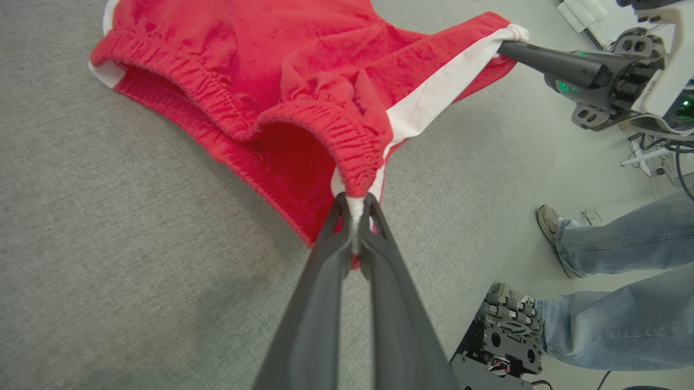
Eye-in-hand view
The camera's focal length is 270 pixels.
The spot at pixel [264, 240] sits 16.9 centimetres from the camera.
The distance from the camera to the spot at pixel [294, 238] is 17.8 centimetres.
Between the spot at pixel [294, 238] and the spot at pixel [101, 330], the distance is 10.6 centimetres.
